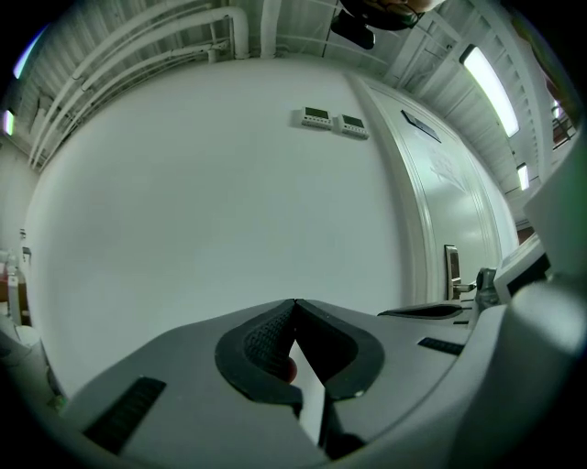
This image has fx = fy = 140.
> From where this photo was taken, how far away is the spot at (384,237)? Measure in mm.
261 mm
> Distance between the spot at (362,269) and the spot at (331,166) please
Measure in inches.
9.0 in
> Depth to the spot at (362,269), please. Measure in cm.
23.7 cm
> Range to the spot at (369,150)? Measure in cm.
32.5 cm
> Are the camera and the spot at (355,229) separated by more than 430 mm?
no
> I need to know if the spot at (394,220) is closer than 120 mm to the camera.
no
